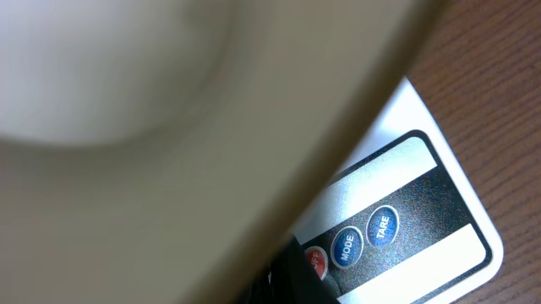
* **camera-to-point at (47, 163) distance:** 9 cm.
* **the point at (366, 158) depth estimate:** 9 cm.
* **camera range to the point at (398, 230):** 9 cm.
* **the point at (207, 75) depth from viewpoint:** 9 cm.
* **camera-to-point at (461, 102) distance:** 11 cm.
